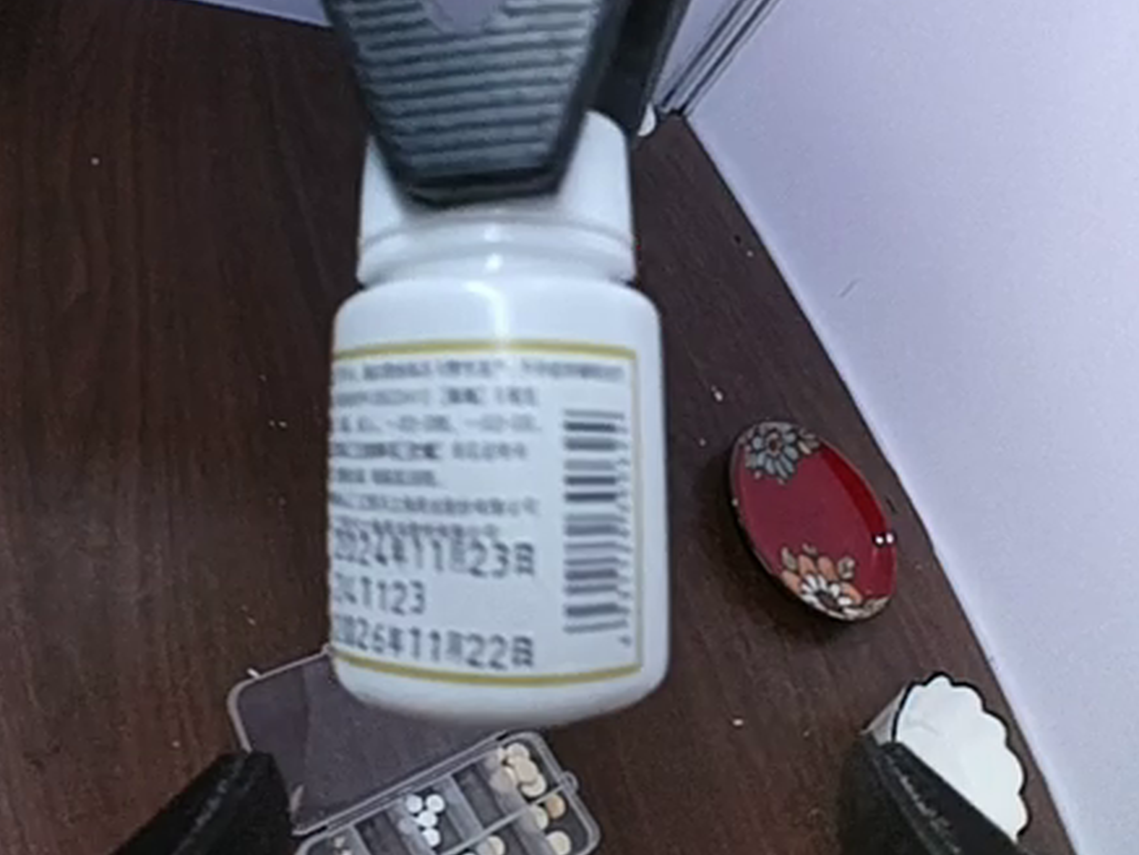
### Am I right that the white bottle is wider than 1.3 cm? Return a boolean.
True

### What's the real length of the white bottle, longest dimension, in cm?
Approximately 4.5 cm

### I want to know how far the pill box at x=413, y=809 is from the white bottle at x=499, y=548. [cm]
Approximately 32.5 cm

